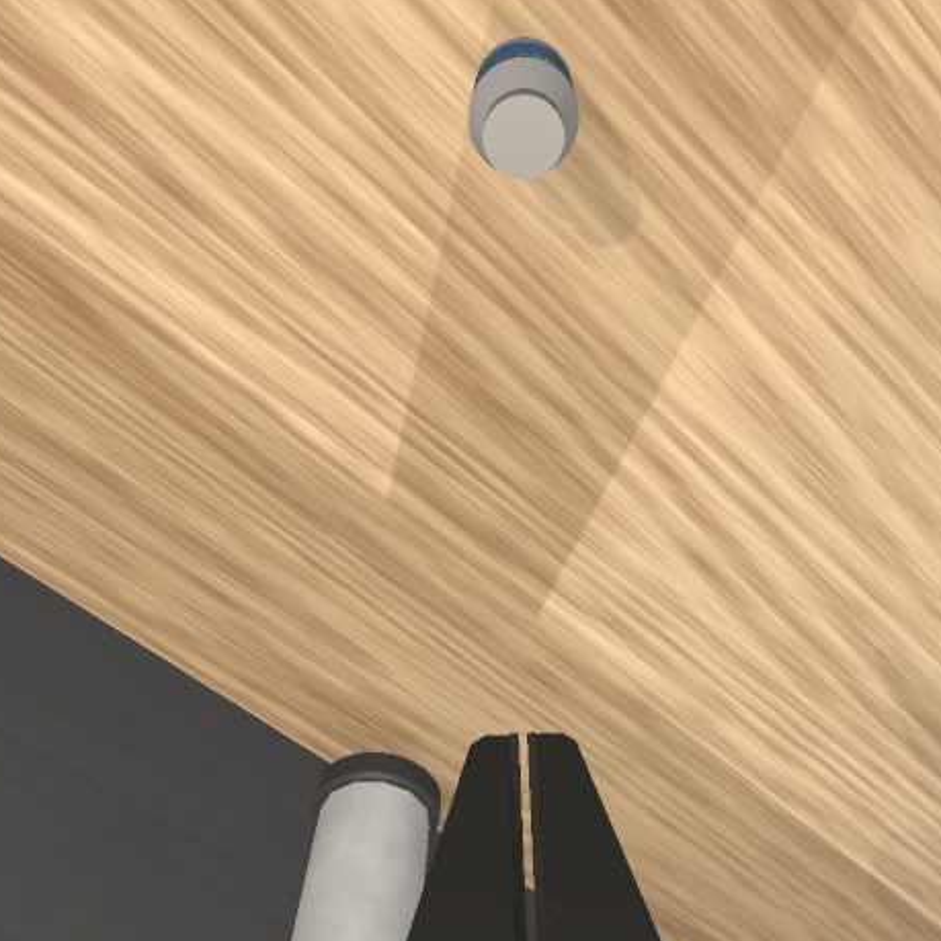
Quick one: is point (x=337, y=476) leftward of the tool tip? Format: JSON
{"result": true}

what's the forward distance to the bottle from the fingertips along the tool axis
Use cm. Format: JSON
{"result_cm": 28.1}

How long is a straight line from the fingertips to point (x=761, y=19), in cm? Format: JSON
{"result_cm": 39.5}

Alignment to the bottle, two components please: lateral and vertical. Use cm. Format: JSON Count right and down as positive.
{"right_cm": 0.9, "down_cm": -2.7}

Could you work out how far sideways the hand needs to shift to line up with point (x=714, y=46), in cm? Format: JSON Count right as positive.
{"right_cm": 9.6}

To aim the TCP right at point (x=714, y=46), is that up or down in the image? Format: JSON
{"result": "up"}

